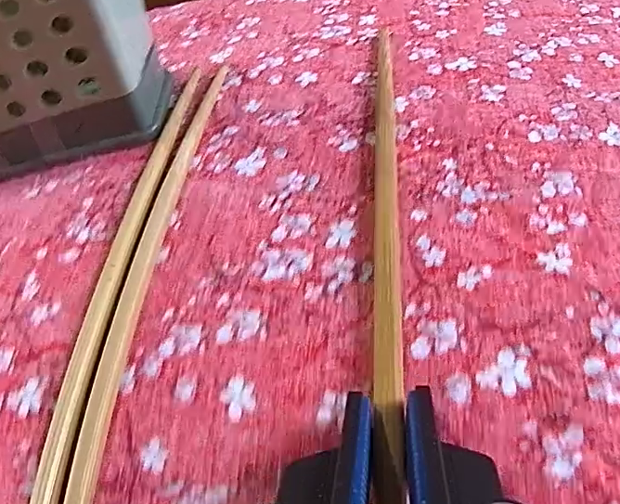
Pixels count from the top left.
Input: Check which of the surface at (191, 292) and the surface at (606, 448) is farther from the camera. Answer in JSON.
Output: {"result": "surface at (191, 292)"}
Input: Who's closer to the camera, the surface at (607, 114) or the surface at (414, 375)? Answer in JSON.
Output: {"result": "surface at (414, 375)"}
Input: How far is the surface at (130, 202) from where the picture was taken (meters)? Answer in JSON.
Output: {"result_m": 0.193}
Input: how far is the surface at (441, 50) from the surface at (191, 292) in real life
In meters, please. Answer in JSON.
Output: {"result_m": 0.154}
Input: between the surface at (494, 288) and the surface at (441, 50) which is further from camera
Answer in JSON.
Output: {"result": "surface at (441, 50)"}
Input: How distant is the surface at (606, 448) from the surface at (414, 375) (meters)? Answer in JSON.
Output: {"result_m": 0.049}
